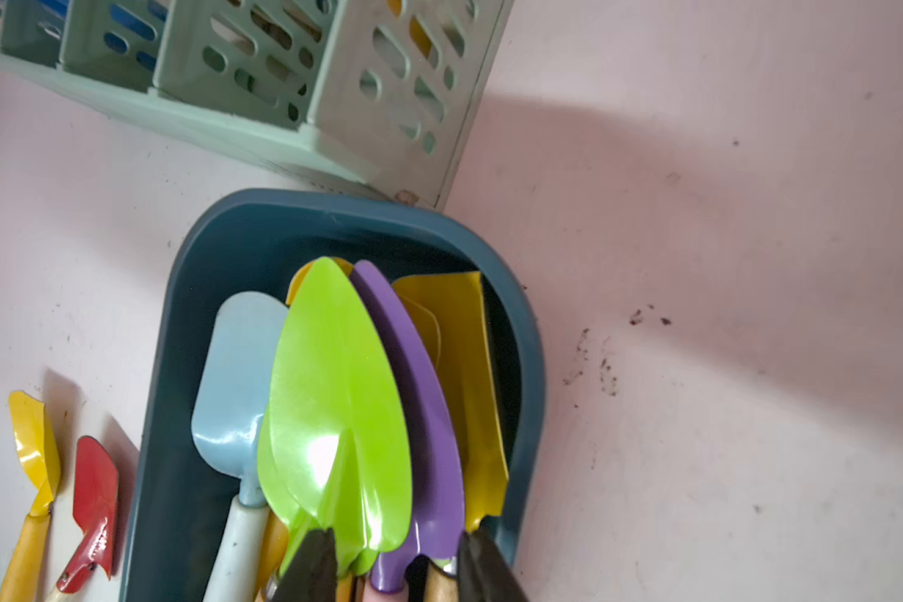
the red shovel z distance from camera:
12in
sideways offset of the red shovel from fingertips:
Left: 9in
